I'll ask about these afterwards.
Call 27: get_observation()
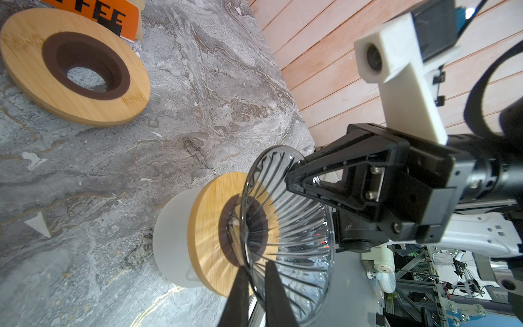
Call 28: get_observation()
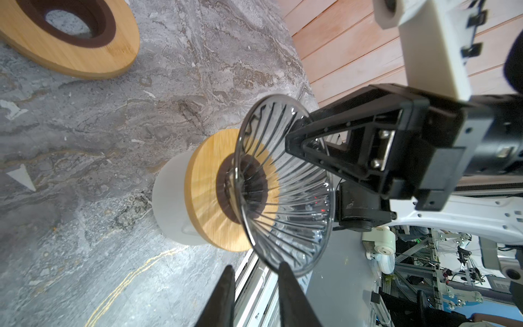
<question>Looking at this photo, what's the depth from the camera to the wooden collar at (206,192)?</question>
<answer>5 inches</answer>
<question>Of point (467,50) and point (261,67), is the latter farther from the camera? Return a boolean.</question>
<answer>True</answer>
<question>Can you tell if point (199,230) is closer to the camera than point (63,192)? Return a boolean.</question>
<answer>True</answer>
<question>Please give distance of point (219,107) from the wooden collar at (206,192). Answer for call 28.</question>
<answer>7 inches</answer>
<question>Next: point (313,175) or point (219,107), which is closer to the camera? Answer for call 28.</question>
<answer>Point (313,175)</answer>
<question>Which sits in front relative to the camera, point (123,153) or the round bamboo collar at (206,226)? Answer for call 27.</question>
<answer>The round bamboo collar at (206,226)</answer>
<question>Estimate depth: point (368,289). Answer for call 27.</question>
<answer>25 inches</answer>
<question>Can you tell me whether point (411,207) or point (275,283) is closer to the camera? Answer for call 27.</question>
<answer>Point (275,283)</answer>
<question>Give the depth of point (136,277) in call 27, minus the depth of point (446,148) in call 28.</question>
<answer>3 inches</answer>
